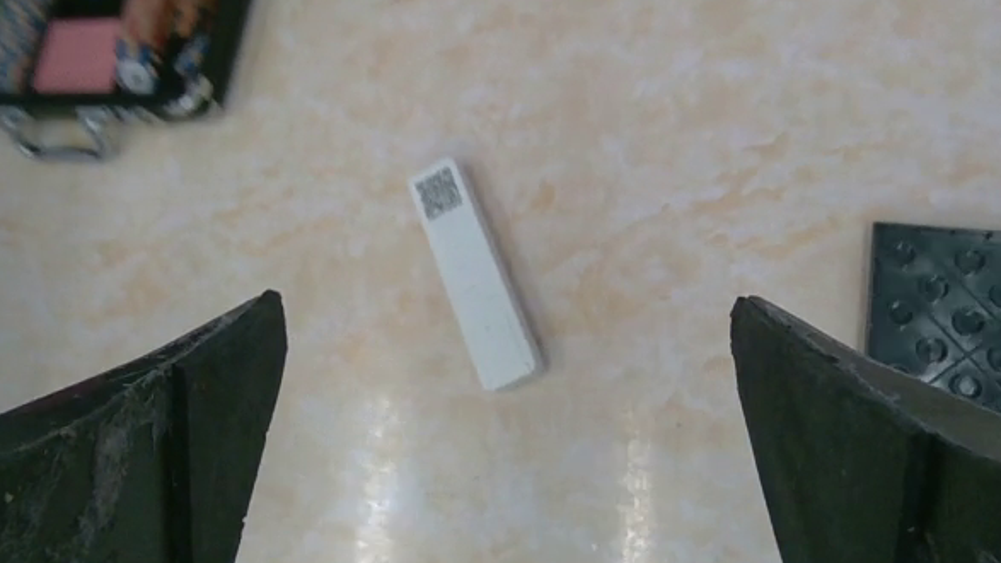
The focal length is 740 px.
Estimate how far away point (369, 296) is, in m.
0.490
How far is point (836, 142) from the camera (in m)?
0.424
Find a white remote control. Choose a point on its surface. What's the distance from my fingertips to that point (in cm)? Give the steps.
Where the fingertips would meet: pixel (506, 310), depth: about 14.9 cm
White remote control: pixel (478, 287), depth: about 44.9 cm
Ahead = object depth - fingertip depth = 44.9 - 14.9 = 30.0 cm
Right of the fingertips: about -2.5 cm
Down from the fingertips: about 2.8 cm
Straight-line distance = sqrt(ahead^2 + right^2 + down^2) = sqrt(30.0^2 + (-2.5)^2 + 2.8^2) = 30.2 cm
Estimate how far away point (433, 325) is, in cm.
46.9
